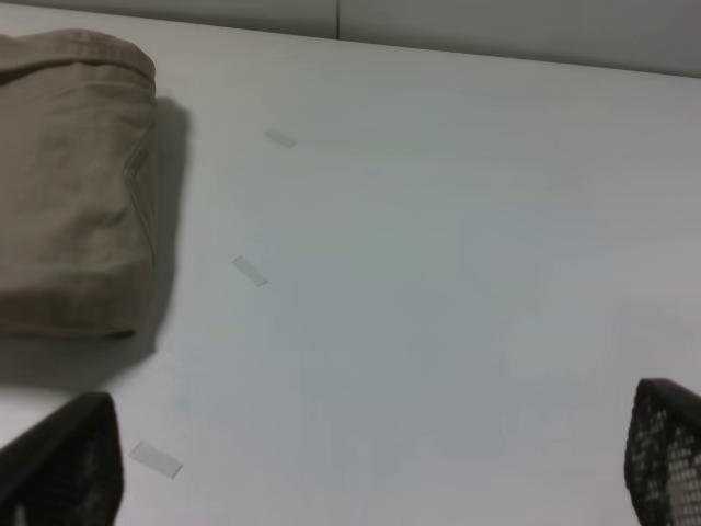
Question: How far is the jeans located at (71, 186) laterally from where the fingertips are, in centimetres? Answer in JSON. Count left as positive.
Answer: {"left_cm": 17.5}

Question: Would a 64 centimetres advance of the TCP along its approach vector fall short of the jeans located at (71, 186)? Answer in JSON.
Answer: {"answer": false}

